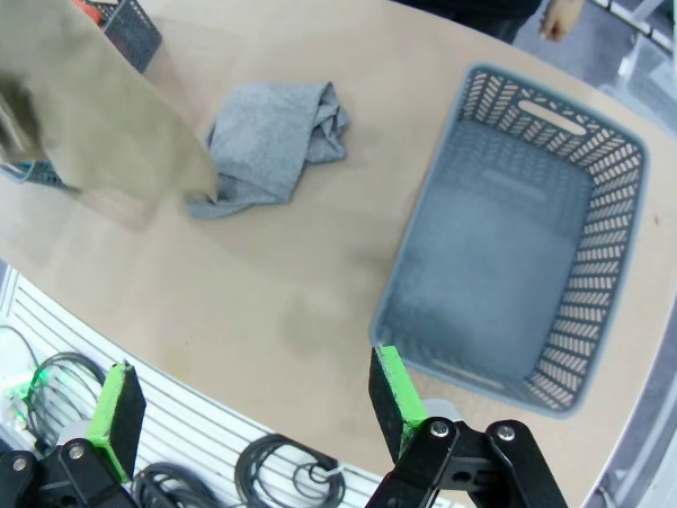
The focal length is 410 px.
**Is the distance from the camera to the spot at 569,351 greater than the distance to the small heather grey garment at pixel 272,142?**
No.

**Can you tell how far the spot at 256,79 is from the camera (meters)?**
0.513 m.

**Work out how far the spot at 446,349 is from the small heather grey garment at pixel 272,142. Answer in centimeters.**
31.6 cm.

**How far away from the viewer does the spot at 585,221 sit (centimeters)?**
45.1 cm.

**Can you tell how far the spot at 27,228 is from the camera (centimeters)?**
53.9 cm.

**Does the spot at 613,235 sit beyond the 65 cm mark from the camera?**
No.

